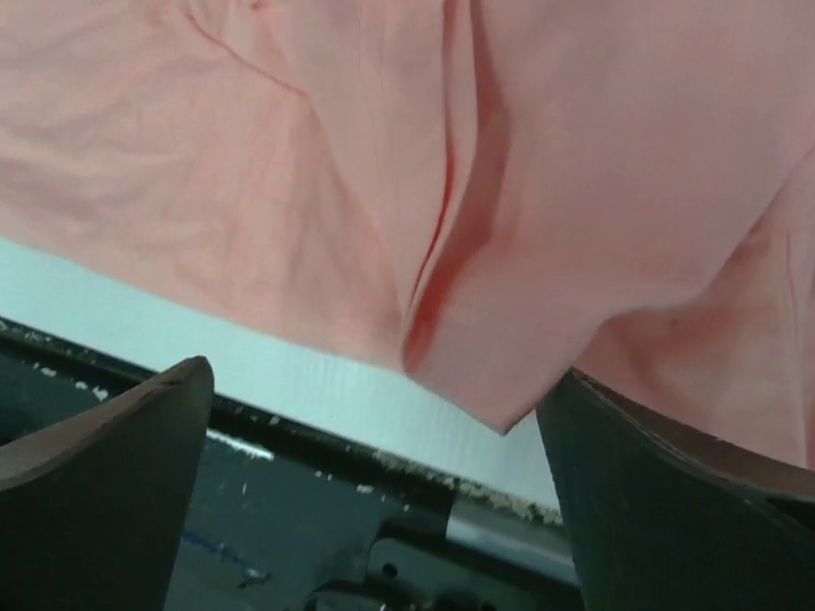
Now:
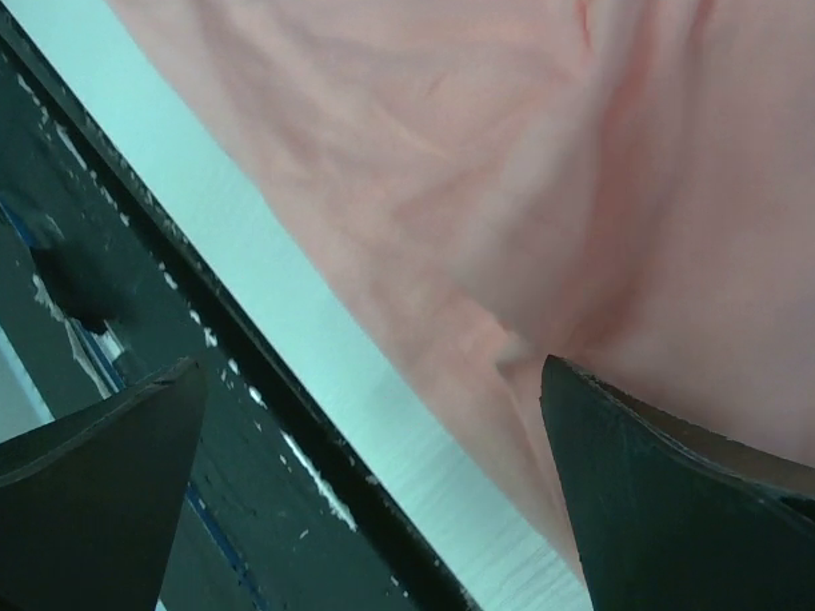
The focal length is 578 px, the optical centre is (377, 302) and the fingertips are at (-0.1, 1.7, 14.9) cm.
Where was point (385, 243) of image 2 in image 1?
[175, 240]
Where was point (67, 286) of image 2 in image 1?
out of view
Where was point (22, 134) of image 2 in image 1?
out of view
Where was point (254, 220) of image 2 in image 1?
[81, 285]
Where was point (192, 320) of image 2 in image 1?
[80, 389]
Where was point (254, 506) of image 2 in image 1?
[202, 496]
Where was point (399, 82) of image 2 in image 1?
[118, 127]
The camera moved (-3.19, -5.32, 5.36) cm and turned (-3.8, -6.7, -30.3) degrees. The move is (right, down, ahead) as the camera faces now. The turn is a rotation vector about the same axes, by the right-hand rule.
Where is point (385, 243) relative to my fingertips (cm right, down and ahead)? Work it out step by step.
Match in image 1: (175, 240)
Lens distortion: small
Corrected for the turn = (175, 240) rotated by (3.8, 6.7, 30.3) degrees = (310, 130)
Shift in y = 130 - 243 = -113 px
Pixels from centre = 130 - 302 = -172 px
Depth = (focal length × move down - pixels from centre × move ahead) / shift = (578 × (-5.32) - (-172) × 5.36) / (-113) = (-3074.96 - (-921.92)) / (-113) = -2153.04 / (-113) = 19.1 cm
Right of the camera = (x - centre x) × depth / focal length = (385 - 377) × 19.1 / 578 = 0.3 cm
Down from the camera = (y - centre y) × depth / focal length = (243 - 302) × 19.1 / 578 = -1.9 cm
Offset = (right, down, depth) - fingertips = (0.3, -1.9, 19.1) - (-0.1, 1.7, 14.9) = (0.4, -3.6, 4.2) cm
If I closed now, would that point be between the fingertips? no
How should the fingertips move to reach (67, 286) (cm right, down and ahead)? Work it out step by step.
Match in image 1: out of view, so can't triangulate
Depth by eye ≈ 27.4 cm
Right of the camera = (x - centre x) × depth / focal length = (67 - 377) × 27.4 / 578 = -14.7 cm
Down from the camera = (y - centre y) × depth / focal length = (286 - 302) × 27.4 / 578 = -0.8 cm
Offset = (right, down, depth) - fingertips = (-14.7, -0.8, 27.4) - (-0.1, 1.7, 14.9) = (-14.6, -2.5, 12.5) cm
If I closed now, would that point be between the fingertips? no
